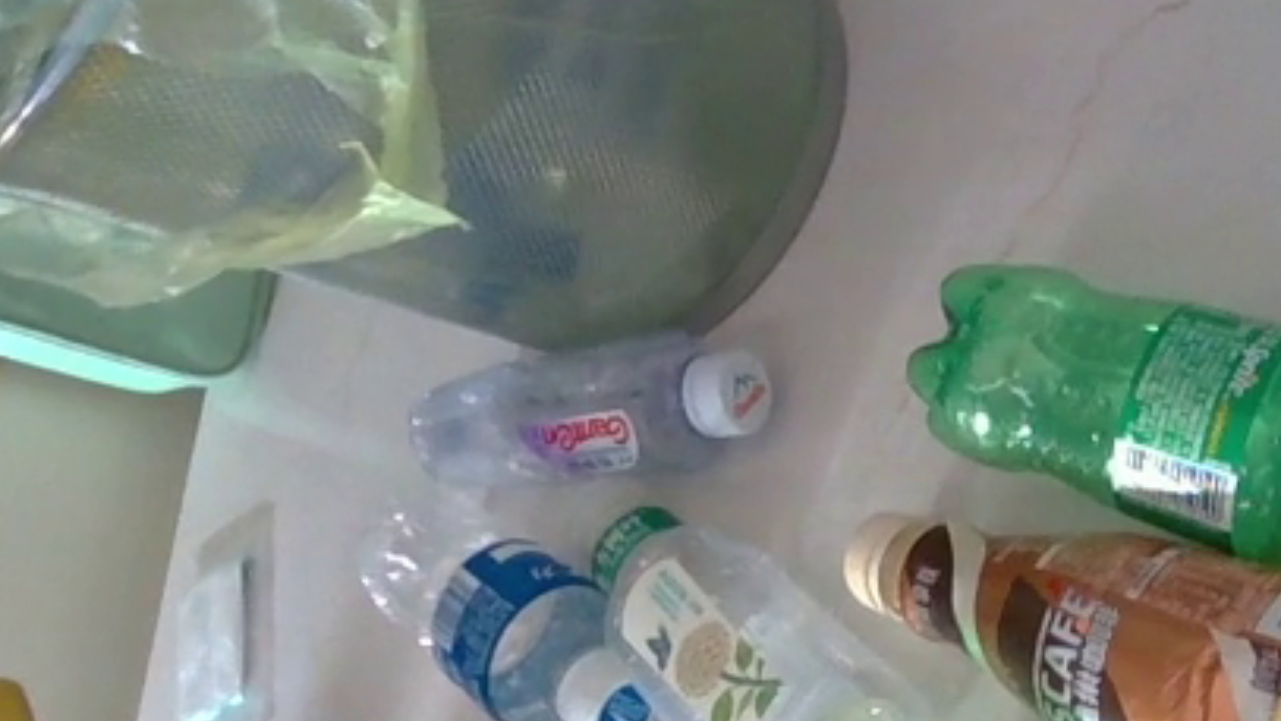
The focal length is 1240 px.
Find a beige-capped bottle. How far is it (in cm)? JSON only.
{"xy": [1159, 650], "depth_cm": 29.3}
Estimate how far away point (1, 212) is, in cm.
33.9
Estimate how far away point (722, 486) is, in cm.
48.5
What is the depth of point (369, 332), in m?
0.71
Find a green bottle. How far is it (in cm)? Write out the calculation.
Position in the image: (1238, 432)
Endpoints: (1206, 544), (1278, 328)
Size in the image = √((1278 - 1206)² + (544 - 328)²) = 228 px
Actual size ≈ 5.7 cm
Distance from the camera = focal length × actual size / size in the image = 1240 × 5.7 / 228 = 31.0 cm
